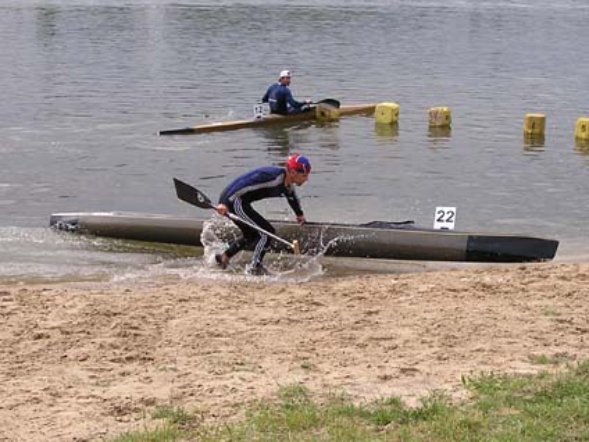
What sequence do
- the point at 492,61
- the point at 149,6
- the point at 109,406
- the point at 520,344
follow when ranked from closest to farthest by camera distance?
the point at 109,406
the point at 520,344
the point at 492,61
the point at 149,6

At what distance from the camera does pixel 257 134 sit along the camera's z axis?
27.9 meters

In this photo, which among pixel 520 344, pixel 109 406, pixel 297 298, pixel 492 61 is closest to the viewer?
pixel 109 406

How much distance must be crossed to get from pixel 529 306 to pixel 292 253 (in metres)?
4.67

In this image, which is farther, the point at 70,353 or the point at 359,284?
the point at 359,284

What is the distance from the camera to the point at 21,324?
1234cm

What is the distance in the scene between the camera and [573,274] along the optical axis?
48.0ft

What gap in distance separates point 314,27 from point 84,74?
2018 centimetres

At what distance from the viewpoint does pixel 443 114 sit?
28.7 metres

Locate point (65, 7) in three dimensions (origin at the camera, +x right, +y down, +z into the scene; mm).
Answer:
(-15160, -14162, 68979)

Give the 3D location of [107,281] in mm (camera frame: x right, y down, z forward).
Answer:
(-2788, 903, 15501)

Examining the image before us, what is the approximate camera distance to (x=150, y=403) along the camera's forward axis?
29.9 ft

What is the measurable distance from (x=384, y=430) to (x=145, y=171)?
16.5 metres

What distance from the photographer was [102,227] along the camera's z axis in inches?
697

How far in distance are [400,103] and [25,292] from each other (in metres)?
20.8

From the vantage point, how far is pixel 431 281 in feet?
48.1

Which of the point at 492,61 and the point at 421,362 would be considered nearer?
the point at 421,362

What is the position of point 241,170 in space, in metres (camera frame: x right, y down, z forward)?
(-1.24, -1.17, 23.89)

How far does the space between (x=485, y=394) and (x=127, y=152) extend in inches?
724

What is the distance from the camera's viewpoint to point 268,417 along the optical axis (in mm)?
8368

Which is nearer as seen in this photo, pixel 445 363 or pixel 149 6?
pixel 445 363

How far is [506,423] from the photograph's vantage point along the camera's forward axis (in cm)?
798

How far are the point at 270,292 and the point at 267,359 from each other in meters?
3.83
